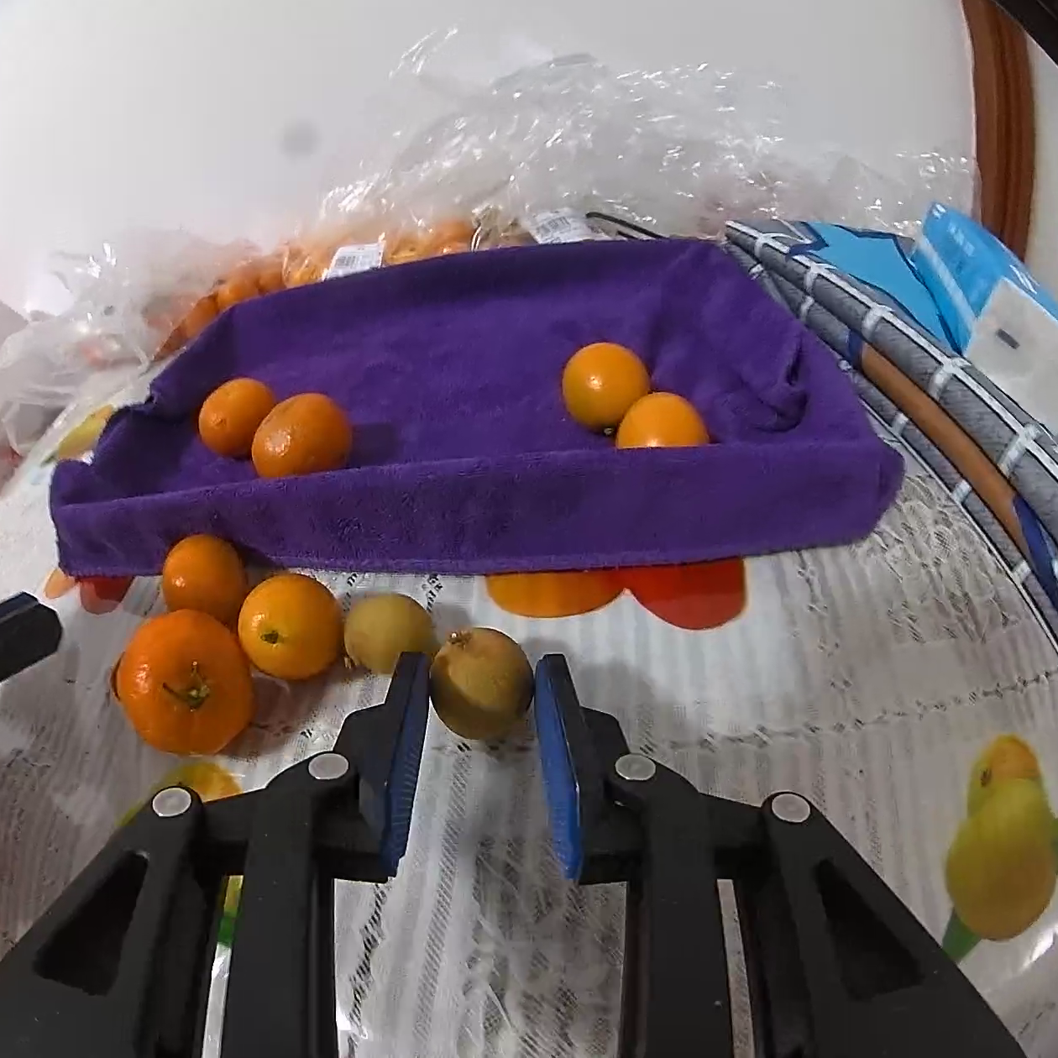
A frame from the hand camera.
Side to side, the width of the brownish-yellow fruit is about 22 mm.
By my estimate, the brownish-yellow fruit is 107 mm from the camera.
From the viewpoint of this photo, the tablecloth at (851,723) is 109 mm away.
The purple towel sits 147 mm from the camera.
